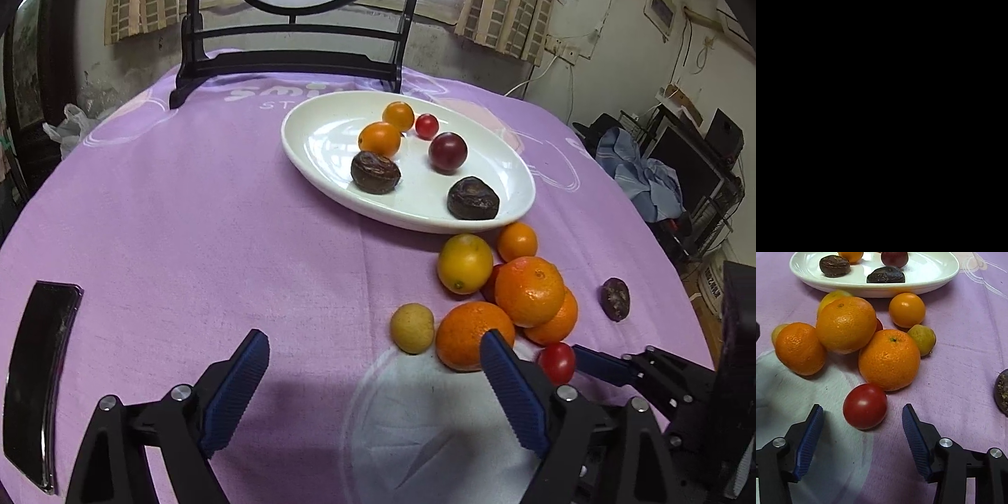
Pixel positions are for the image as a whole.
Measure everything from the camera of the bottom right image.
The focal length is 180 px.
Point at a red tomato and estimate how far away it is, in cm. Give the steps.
Pixel: (864, 406)
Edges: (865, 383), (865, 429)
Size in pixels = 429 − 383 = 46 px
Real size ≈ 3.0 cm
Distance from the camera = focal length × real size ÷ size in pixels = 180 × 3.0 ÷ 46 = 11.7 cm
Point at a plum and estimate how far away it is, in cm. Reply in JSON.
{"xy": [894, 255], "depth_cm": 21.5}
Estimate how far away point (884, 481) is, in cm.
9.8
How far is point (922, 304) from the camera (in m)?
0.160
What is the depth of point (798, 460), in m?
0.068
